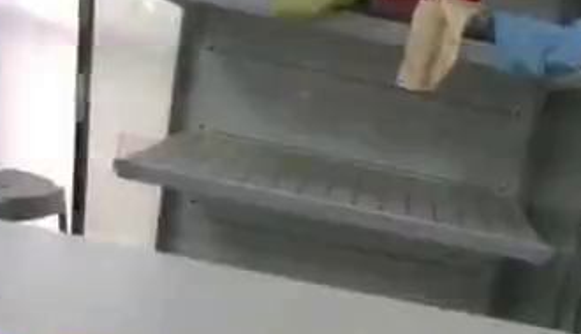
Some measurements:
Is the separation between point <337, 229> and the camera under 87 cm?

no

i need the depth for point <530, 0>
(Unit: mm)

1381 mm

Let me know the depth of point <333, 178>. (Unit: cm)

136.6 cm

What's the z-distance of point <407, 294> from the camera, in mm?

1529 mm

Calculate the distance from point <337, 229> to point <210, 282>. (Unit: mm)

937 mm

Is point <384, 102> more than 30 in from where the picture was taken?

yes

